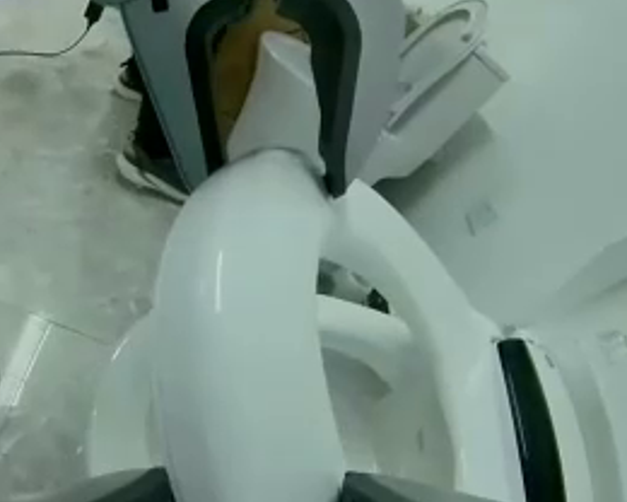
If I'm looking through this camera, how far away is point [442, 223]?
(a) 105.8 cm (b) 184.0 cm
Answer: (a)
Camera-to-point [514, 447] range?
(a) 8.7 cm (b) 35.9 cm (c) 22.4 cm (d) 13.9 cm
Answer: (b)
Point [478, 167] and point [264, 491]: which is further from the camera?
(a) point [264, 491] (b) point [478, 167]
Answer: (b)
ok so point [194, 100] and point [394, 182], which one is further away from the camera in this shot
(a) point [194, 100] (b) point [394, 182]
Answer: (b)
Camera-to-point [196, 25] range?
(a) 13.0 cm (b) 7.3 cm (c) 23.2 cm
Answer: (a)
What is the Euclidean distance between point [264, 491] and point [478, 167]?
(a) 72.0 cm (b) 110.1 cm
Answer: (b)
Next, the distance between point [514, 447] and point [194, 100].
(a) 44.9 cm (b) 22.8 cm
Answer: (a)
